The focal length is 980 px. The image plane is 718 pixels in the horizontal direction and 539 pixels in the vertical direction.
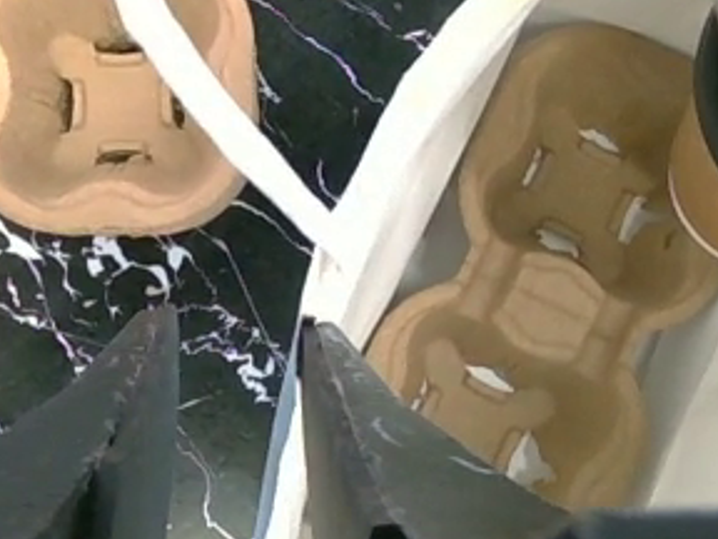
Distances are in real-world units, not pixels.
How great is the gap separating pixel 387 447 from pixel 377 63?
1.102ft

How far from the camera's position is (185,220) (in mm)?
343

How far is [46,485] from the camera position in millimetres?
80

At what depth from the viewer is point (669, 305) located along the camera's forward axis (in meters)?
0.355

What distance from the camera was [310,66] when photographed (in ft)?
1.348

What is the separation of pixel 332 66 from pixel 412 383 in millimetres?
141

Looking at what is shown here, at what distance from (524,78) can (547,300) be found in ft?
0.261

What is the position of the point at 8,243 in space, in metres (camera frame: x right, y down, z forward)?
(-0.147, -0.011, 0.396)

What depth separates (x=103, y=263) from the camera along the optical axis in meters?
0.399

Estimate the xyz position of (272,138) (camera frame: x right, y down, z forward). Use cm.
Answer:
(-3.7, -5.5, 40.8)

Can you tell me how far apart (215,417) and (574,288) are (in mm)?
152

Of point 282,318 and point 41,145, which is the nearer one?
point 41,145

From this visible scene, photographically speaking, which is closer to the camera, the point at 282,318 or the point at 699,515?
the point at 699,515

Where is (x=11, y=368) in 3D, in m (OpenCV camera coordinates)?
(-0.145, 0.041, 0.394)

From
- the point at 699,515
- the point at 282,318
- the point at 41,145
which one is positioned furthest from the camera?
the point at 282,318

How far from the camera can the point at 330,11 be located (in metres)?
0.413

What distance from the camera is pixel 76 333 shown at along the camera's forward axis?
0.397 m

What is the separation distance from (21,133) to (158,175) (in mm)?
53

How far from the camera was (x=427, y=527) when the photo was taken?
74 mm

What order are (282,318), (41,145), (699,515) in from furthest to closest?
(282,318), (41,145), (699,515)

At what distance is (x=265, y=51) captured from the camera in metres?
0.410

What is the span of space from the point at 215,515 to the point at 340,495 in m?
0.321
